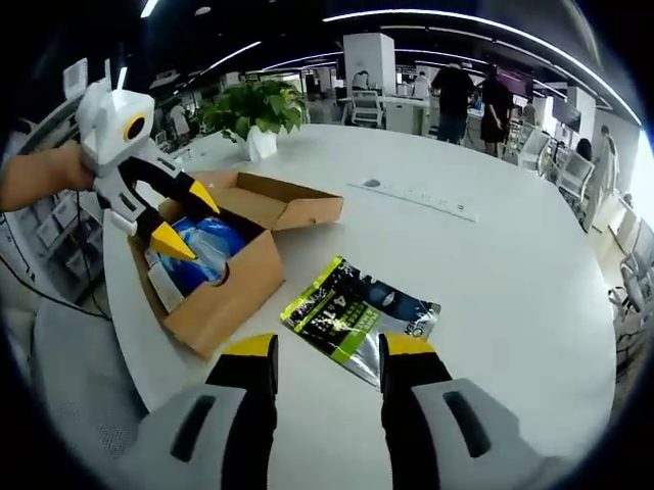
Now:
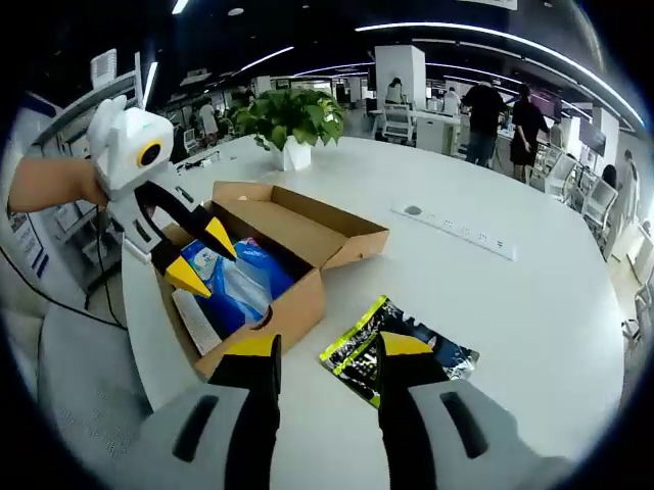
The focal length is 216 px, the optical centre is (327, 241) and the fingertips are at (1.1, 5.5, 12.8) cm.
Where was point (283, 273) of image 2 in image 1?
[240, 239]
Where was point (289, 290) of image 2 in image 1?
[243, 250]
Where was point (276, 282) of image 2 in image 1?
[234, 247]
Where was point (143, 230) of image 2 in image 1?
[128, 201]
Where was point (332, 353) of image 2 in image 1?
[292, 312]
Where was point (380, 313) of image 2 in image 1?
[337, 273]
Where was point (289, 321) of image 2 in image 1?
[248, 282]
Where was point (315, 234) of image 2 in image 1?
[274, 208]
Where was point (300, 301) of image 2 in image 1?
[256, 261]
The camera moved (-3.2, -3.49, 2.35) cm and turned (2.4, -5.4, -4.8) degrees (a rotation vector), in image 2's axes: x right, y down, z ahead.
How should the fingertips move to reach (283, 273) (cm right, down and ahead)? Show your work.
Match in image 1: (240, 239)
Lens distortion: small
Corrected for the turn = (240, 239) rotated by (-2.4, 5.4, 4.8) degrees = (263, 242)
Shift in y = 242 - 273 = -31 px
Pixels from centre = 242 - 241 = 1 px
Depth = (focal length × move down - pixels from centre × move ahead) / shift = (216 × (-3.49) - 1 × 2.35) / (-31) = (-753.84 - 2.35) / (-31) = -756.19 / (-31) = 24.4 cm
Right of the camera = (x - centre x) × depth / focal length = (283 - 327) × 24.4 / 216 = -5.0 cm
Down from the camera = (y - centre y) × depth / focal length = (273 - 241) × 24.4 / 216 = 3.6 cm
Offset = (right, down, depth) - fingertips = (-5.0, 3.6, 24.4) - (1.1, 5.5, 12.8) = (-6.1, -1.9, 11.6) cm
Between the fingers? no
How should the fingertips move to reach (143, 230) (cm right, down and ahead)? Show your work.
Match in image 1: (128, 201)
Lens distortion: too large to triangulate
Estimated depth ≈ 14.0 cm
Right of the camera ≈ -16.3 cm
Down from the camera ≈ -1.0 cm
Offset = (right, down, depth) - fingertips = (-16.3, -1.0, 14.0) - (1.1, 5.5, 12.8) = (-17.4, -6.5, 1.2) cm
Between the fingers? no
